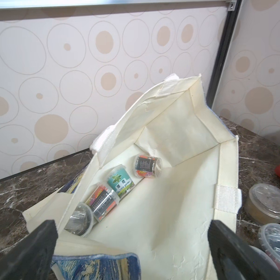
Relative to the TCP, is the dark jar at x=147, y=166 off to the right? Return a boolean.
true

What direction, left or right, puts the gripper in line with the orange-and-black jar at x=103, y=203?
left

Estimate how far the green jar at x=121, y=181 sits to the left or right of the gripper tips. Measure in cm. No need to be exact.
3 to the left

